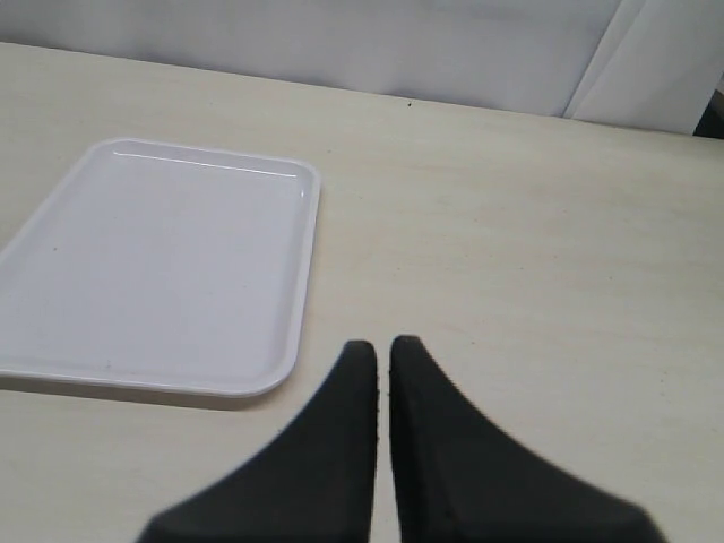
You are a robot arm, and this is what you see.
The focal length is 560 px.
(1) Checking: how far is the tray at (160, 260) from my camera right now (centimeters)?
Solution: 39.5 centimeters, roughly.
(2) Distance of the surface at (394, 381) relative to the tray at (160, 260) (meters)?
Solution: My estimate is 0.331 meters.
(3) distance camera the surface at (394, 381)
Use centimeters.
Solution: Approximately 9.8 centimeters.
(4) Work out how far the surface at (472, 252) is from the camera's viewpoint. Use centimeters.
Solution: About 45.7 centimeters.
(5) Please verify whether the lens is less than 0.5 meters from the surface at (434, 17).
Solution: no
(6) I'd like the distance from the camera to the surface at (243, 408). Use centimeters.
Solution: Estimated at 31.4 centimeters.
